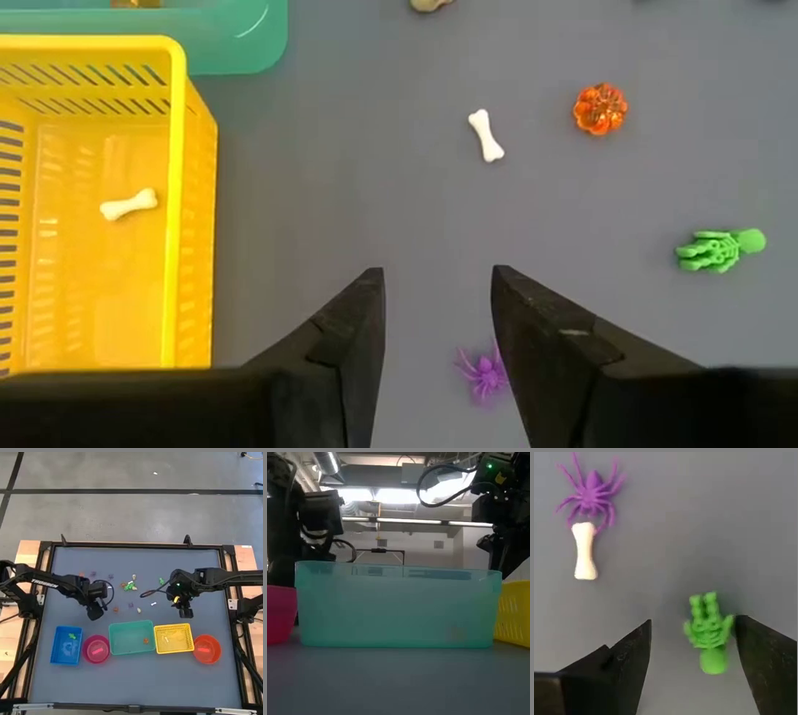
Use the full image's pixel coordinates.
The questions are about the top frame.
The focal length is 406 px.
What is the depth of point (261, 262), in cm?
19.5
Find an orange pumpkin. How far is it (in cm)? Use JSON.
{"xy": [600, 108], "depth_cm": 19.0}
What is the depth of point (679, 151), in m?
0.195
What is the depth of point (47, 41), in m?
0.143
